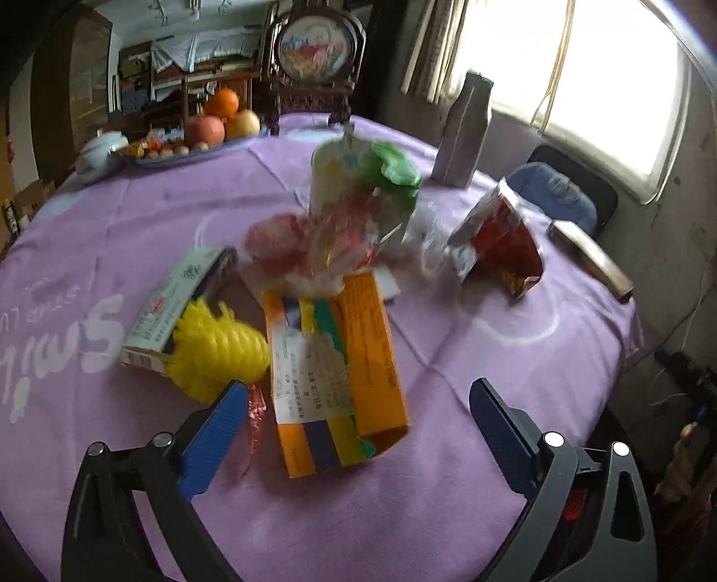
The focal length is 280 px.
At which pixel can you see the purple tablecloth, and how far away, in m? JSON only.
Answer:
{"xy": [470, 357], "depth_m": 0.172}

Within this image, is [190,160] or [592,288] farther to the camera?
[190,160]

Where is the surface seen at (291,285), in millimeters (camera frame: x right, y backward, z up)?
(-42, -164, 11)

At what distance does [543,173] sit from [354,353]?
1.026 metres

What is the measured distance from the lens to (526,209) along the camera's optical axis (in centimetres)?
39.8

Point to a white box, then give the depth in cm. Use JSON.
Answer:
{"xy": [174, 299], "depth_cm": 14.2}

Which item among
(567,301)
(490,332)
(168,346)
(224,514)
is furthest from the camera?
(567,301)

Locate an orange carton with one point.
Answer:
(341, 371)

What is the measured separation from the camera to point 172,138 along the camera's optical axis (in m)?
0.434

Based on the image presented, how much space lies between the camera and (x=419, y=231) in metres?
0.225

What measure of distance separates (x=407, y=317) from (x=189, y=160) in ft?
1.471

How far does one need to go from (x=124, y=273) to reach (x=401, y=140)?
643mm

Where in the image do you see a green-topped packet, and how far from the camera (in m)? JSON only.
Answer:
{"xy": [386, 179], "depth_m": 0.153}

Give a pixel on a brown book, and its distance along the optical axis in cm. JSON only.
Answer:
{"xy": [592, 259], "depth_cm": 29.4}

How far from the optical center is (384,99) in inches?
55.72

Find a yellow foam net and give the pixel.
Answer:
(215,349)

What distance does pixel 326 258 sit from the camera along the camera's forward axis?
0.158 meters

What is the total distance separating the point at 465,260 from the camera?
227mm

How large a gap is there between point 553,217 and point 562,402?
2.801 feet

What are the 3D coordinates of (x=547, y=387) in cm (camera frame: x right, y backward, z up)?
(13.4, -15.8, -6.0)

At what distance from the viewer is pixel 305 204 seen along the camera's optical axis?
28.6 cm

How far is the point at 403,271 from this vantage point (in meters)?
0.227

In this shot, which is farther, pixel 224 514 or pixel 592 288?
pixel 592 288
